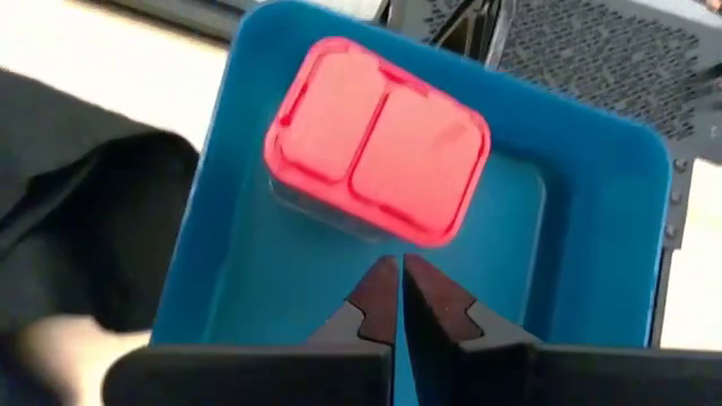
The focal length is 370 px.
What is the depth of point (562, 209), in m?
0.203
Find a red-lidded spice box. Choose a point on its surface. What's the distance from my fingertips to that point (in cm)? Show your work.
Where the fingertips would meet: pixel (399, 267), depth ≈ 10.9 cm
Red-lidded spice box: pixel (378, 156), depth ≈ 10.7 cm
Ahead = object depth - fingertip depth = 10.7 - 10.9 = -0.2 cm
Right of the fingertips ≈ -0.6 cm
Down from the fingertips ≈ -3.3 cm
Straight-line distance = √(ahead² + right² + down²) = √((-0.2)² + (-0.6)² + (-3.3)²) = 3.4 cm
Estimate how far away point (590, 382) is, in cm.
3.6
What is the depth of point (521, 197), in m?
0.212
